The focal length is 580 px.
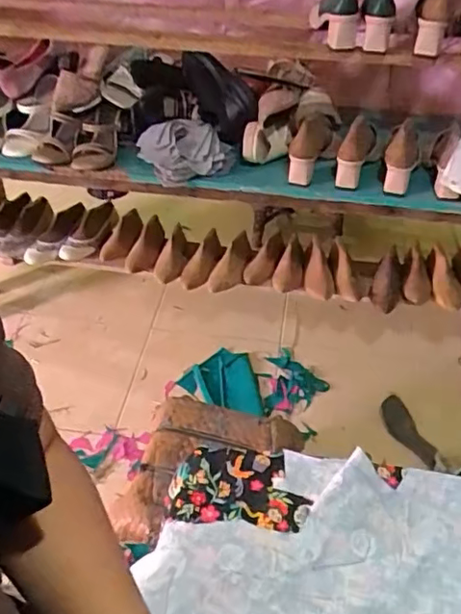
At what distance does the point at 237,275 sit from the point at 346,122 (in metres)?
0.463

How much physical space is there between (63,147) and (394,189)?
0.712m

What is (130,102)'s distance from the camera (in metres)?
1.328

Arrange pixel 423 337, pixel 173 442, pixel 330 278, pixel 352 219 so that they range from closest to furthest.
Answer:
1. pixel 173 442
2. pixel 330 278
3. pixel 423 337
4. pixel 352 219

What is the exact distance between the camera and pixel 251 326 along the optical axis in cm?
171.6

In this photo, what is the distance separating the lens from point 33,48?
4.585ft

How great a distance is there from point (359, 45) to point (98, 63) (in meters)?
0.594

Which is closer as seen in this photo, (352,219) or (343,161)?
(343,161)

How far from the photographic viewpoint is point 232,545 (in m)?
0.552

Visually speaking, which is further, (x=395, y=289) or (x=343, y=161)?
(x=395, y=289)

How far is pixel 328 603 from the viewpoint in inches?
20.23

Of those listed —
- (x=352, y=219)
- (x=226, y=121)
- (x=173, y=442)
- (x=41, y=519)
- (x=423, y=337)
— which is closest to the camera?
(x=41, y=519)

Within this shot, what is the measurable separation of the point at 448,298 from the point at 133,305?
92.8 centimetres

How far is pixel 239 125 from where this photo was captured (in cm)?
126.8

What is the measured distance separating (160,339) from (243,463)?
114.4 centimetres

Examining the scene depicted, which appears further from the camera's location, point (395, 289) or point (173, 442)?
point (395, 289)

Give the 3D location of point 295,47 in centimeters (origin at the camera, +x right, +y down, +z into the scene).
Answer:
(13.4, -53.0, 119.6)

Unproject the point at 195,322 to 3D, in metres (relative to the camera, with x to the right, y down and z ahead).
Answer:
(-0.105, 0.049, 1.761)

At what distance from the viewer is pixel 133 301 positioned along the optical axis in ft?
5.921

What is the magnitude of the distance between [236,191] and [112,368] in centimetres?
70.2

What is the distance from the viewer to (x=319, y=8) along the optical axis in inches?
46.27

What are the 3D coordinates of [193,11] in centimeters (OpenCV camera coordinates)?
(-8.3, -67.9, 135.0)

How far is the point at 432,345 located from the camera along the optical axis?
1671mm
